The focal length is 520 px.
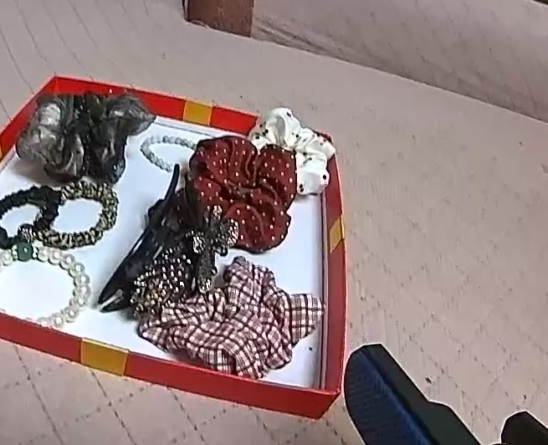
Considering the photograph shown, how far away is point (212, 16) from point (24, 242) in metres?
0.519

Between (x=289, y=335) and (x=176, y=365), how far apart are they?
65mm

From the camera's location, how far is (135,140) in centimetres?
42.8

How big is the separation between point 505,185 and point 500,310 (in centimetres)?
19.8

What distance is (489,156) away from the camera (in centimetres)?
58.5

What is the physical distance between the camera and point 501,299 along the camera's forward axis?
411 millimetres

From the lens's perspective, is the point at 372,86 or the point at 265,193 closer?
the point at 265,193

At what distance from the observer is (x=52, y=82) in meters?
0.428

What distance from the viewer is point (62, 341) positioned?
0.254 m

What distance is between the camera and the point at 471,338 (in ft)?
1.209

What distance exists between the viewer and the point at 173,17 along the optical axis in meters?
0.681

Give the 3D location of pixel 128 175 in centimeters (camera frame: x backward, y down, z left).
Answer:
(-39.2, -3.7, 11.4)

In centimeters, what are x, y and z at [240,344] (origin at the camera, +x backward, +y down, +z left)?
(-26.8, 6.4, 1.6)

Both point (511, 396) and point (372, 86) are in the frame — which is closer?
point (511, 396)

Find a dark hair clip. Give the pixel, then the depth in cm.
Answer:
(160, 246), 28.8 cm

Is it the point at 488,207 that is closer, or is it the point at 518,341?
the point at 518,341

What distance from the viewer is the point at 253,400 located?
10.80 inches

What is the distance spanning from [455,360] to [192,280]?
7.91 inches
